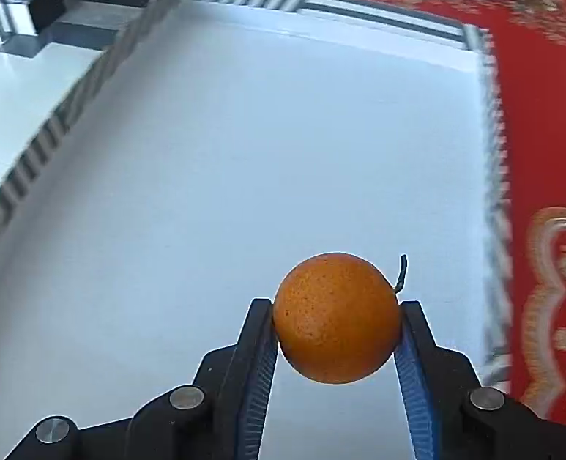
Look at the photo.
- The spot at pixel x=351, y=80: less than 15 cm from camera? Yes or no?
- no
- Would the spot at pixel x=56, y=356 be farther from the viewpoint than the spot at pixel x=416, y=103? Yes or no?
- no
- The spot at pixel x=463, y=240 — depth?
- The spot at pixel x=463, y=240 is at a depth of 20.8 cm.
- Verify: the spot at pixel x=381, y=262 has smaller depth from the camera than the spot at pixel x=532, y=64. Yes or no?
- yes
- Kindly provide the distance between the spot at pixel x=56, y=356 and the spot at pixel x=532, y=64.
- The vector from the spot at pixel x=56, y=356 to the spot at pixel x=532, y=64 has a length of 37.3 cm.
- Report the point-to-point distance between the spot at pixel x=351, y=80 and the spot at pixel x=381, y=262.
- The Euclidean distance from the spot at pixel x=351, y=80 to the spot at pixel x=381, y=262 measures 12.9 cm.
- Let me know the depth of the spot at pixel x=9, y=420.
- Seen from the camera, the spot at pixel x=9, y=420 lies at a depth of 15.6 cm.
